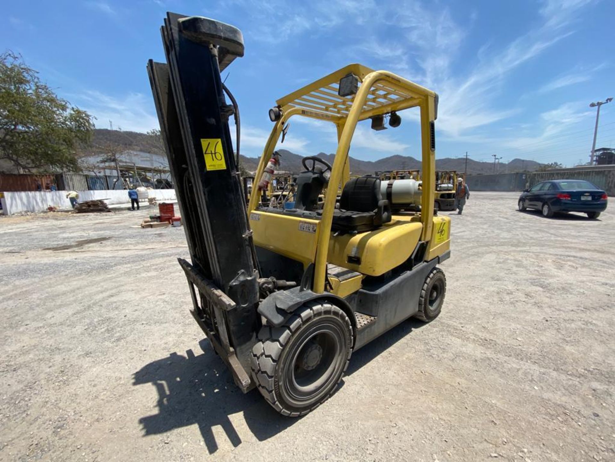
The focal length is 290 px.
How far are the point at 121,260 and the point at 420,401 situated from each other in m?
7.18

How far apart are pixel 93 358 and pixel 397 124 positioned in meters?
4.41

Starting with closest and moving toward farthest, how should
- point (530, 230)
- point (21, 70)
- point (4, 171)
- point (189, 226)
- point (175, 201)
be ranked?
point (189, 226), point (530, 230), point (21, 70), point (4, 171), point (175, 201)

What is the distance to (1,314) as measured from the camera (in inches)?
167

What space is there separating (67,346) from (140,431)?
197 cm

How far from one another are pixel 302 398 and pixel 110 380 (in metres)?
1.96

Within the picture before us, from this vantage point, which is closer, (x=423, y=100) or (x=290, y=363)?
(x=290, y=363)

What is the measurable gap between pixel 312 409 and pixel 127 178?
134 feet

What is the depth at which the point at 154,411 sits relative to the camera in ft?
7.75

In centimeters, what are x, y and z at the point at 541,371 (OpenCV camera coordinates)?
(224, 134, 273)

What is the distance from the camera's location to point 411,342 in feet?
10.8

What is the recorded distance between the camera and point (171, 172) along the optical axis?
2.34 m

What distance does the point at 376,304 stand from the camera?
271 centimetres

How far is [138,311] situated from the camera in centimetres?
422

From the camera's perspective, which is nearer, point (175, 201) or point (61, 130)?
point (61, 130)

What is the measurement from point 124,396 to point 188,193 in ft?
6.25

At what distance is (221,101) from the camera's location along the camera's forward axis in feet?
6.64

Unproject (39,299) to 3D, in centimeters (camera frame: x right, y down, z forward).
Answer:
(-443, 113, 472)

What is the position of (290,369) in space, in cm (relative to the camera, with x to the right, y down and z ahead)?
(-13, 102, 211)

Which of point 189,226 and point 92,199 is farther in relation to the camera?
point 92,199

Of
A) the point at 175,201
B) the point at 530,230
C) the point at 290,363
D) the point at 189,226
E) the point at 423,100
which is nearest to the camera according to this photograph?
the point at 290,363

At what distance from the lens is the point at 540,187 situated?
42.5 ft

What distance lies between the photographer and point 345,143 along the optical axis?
2.34 metres
